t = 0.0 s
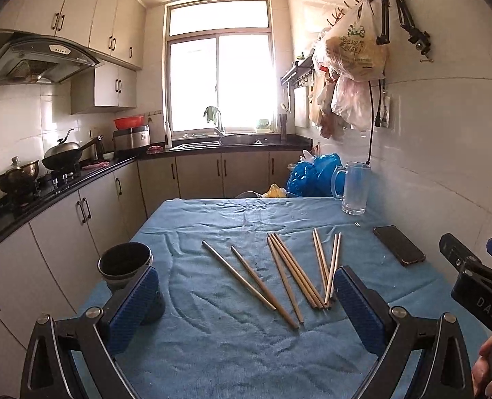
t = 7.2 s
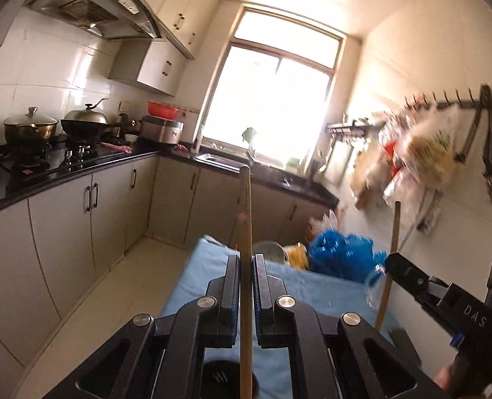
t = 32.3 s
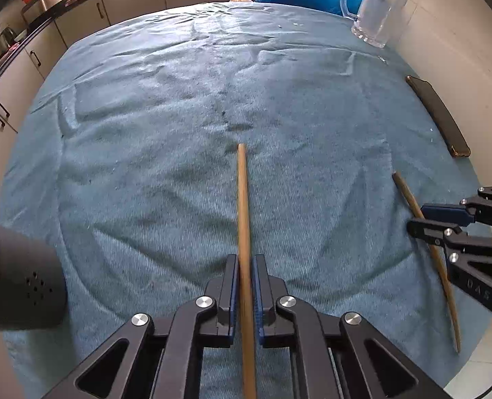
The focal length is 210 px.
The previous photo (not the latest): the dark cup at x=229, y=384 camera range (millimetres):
188
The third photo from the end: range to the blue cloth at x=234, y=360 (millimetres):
201
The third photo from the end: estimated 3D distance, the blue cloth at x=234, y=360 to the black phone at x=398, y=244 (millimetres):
439
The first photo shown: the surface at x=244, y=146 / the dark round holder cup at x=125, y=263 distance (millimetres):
1395
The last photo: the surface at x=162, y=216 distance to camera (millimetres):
133
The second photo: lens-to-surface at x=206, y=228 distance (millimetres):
1642
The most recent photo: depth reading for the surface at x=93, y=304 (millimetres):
106
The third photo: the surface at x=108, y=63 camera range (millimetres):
194
